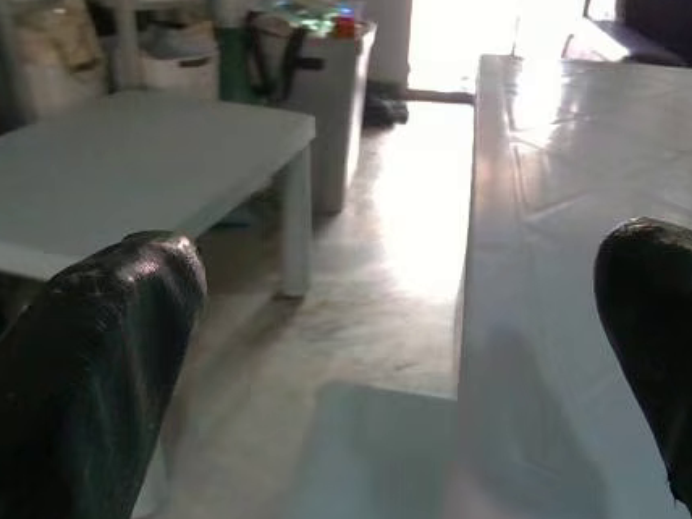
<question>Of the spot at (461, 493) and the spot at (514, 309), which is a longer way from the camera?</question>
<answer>spot at (514, 309)</answer>
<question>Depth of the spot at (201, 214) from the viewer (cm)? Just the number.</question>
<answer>98</answer>
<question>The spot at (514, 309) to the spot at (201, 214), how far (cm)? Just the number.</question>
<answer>75</answer>
